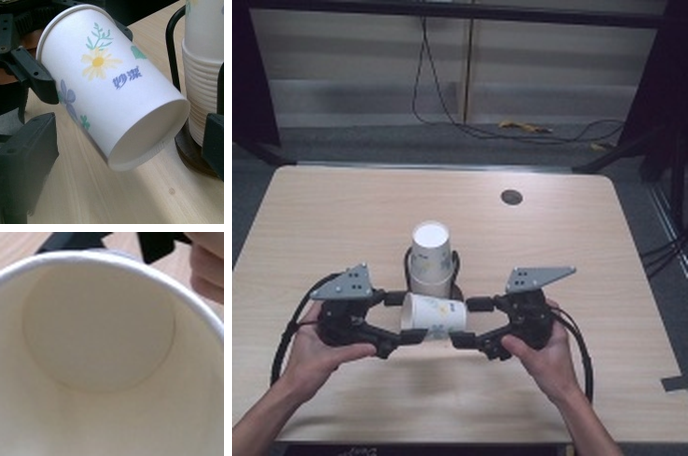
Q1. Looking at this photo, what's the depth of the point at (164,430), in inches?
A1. 4.2 in.

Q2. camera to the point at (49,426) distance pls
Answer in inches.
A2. 4.6 in.

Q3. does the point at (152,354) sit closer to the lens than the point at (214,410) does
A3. No.

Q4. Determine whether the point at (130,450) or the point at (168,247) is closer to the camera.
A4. The point at (130,450).

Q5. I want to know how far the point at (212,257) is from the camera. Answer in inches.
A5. 9.6 in.

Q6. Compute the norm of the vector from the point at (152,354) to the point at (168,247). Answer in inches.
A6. 4.6 in.

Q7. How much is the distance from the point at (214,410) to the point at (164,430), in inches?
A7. 0.8 in.

